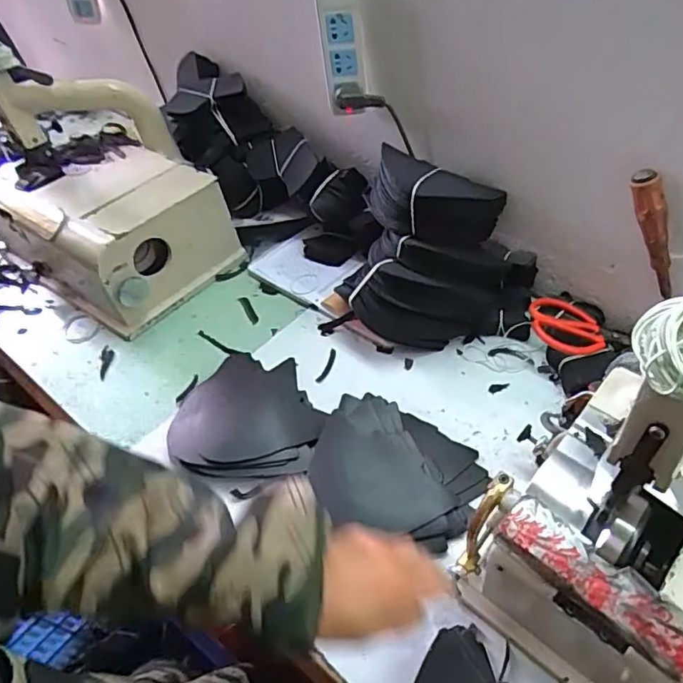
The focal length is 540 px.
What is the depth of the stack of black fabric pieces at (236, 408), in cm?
68.3
